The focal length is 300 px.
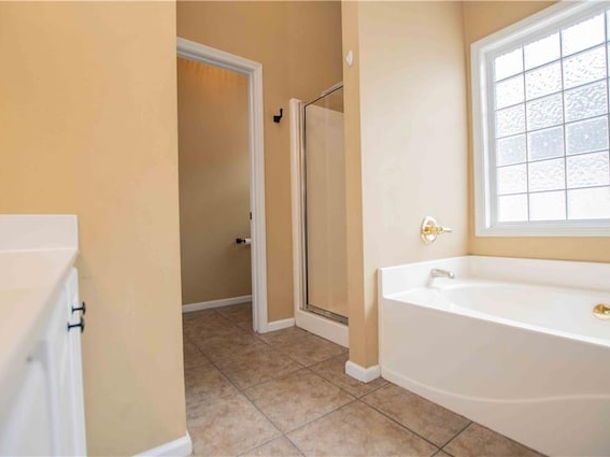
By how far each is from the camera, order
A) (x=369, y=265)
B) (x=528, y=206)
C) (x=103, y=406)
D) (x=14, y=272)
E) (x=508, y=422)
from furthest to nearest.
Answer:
1. (x=528, y=206)
2. (x=369, y=265)
3. (x=508, y=422)
4. (x=103, y=406)
5. (x=14, y=272)

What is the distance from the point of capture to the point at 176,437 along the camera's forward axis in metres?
1.11

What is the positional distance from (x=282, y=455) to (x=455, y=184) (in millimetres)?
1966

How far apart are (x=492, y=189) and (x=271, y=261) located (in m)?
1.79

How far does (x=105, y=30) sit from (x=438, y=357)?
1895mm

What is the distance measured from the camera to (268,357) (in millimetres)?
1992

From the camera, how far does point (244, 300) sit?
11.7ft

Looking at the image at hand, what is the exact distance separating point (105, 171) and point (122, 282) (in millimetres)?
379

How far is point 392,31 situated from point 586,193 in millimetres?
1520

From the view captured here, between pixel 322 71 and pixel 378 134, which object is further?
pixel 322 71

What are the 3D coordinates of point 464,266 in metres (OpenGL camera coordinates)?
(1.16, -0.27, -2.19)

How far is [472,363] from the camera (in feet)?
4.33

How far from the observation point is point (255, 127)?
2.42 meters

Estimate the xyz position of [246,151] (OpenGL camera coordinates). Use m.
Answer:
(-0.72, 0.95, -3.60)

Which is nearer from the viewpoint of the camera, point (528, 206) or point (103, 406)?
point (103, 406)

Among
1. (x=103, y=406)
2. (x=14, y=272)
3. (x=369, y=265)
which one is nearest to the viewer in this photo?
(x=14, y=272)

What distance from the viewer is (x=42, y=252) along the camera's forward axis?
2.68ft

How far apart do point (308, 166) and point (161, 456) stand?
2126 mm

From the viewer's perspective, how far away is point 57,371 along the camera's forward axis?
55 centimetres

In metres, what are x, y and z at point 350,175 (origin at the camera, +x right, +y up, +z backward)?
(0.26, 0.31, -1.72)

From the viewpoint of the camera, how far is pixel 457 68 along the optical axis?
7.19 feet

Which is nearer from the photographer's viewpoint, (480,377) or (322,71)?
(480,377)

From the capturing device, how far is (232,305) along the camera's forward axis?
341cm
